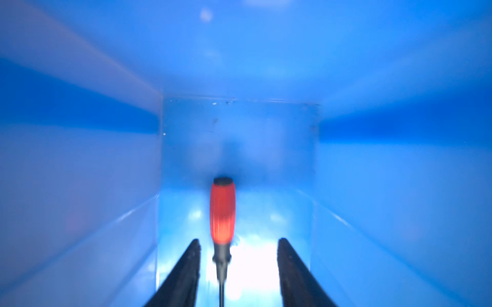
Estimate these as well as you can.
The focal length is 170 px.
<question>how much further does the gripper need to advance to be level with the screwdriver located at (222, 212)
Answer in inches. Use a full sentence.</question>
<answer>Looking down the gripper's axis, the fingertips are behind the screwdriver located at (222, 212) by 1.2 inches.</answer>
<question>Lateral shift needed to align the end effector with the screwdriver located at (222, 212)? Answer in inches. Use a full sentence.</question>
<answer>With respect to the gripper tips, the lateral displacement of the screwdriver located at (222, 212) is 0.5 inches left.</answer>
